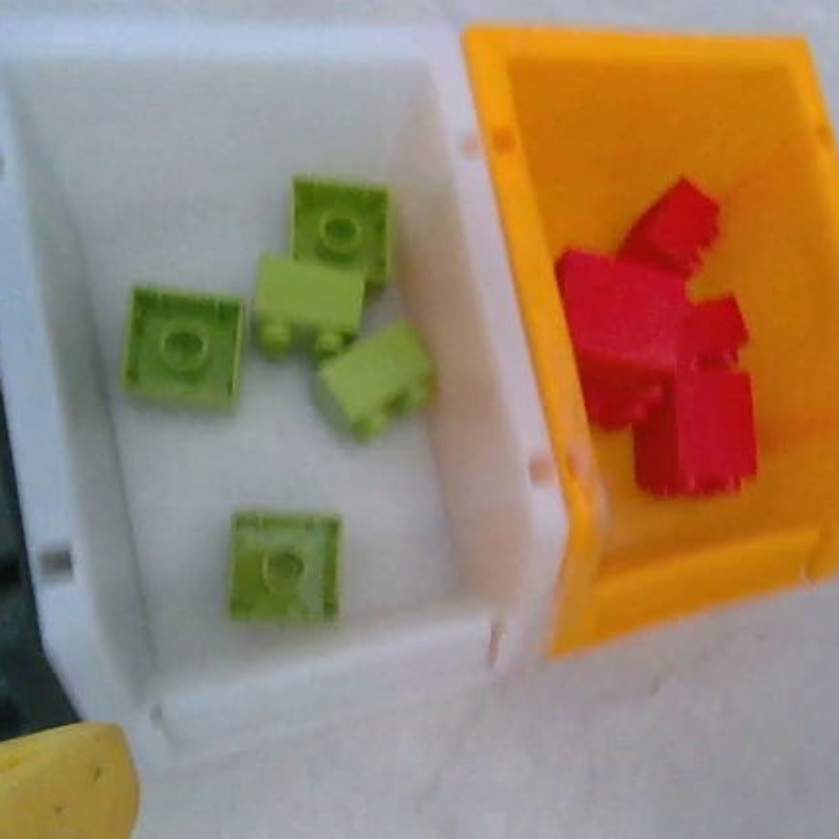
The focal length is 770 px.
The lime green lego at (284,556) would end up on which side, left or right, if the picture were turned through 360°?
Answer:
Left.
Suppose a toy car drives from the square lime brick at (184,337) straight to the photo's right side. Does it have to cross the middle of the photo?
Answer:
Yes.
